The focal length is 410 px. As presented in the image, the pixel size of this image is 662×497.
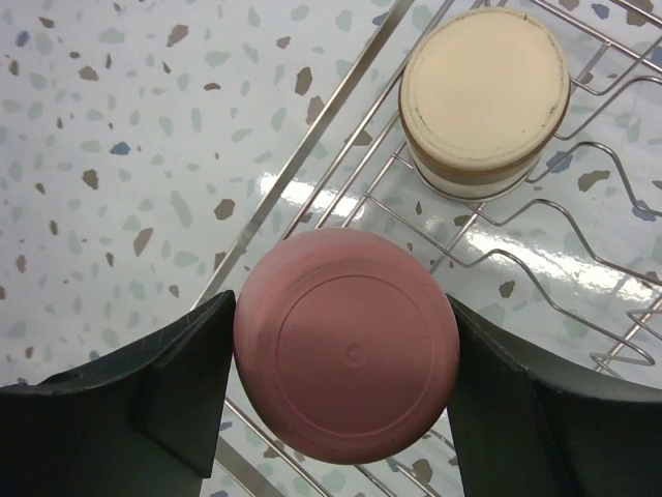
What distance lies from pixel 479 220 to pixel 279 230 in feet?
0.47

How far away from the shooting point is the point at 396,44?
0.28m

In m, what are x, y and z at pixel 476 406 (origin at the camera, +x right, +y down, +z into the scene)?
(0.034, 0.037, 0.100)

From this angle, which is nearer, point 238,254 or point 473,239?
point 473,239

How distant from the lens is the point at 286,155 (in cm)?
30.1

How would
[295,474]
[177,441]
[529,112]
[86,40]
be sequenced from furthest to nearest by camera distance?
[86,40]
[295,474]
[529,112]
[177,441]

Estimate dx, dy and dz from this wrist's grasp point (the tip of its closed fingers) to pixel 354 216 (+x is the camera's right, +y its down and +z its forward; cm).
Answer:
(1.2, -4.5, 14.1)

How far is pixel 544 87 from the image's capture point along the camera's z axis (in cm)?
15.4

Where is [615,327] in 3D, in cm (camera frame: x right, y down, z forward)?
(17.3, 4.6, 25.1)

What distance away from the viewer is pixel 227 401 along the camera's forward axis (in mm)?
319

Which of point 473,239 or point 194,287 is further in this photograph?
point 194,287

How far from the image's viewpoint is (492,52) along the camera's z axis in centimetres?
15.9

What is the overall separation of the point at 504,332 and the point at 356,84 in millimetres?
232

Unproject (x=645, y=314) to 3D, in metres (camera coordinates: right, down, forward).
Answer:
(0.189, 0.037, 0.247)

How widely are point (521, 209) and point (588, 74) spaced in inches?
3.61

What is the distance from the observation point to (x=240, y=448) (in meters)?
0.32

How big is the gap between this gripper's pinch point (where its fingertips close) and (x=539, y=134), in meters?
0.10

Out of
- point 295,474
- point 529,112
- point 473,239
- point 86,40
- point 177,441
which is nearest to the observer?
point 177,441

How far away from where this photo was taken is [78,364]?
1.163 ft

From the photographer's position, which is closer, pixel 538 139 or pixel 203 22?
pixel 538 139

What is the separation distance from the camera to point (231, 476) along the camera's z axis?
321mm

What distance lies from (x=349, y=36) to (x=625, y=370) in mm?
286

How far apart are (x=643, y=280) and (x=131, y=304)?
1.224 ft

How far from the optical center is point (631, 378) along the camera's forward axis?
0.821ft

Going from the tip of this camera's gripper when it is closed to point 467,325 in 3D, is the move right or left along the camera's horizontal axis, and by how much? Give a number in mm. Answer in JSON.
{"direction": "right", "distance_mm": 36}

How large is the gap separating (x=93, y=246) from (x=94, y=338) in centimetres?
7.9

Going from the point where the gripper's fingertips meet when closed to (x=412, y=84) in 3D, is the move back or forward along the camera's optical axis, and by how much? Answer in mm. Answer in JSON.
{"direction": "forward", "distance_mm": 20}
